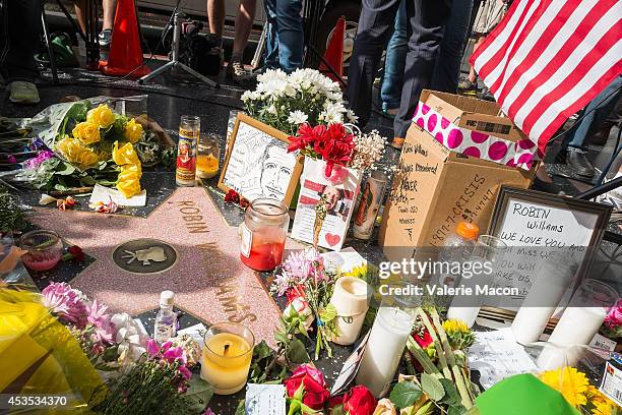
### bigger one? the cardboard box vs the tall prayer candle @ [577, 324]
The cardboard box

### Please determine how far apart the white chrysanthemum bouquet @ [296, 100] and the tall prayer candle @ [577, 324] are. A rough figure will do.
3 feet

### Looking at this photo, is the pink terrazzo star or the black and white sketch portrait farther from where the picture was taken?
The black and white sketch portrait

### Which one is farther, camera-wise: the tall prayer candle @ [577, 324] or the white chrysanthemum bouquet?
The white chrysanthemum bouquet

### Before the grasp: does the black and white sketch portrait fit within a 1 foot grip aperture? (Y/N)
Y

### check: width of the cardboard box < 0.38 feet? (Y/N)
N

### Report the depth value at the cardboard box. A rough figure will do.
5 feet

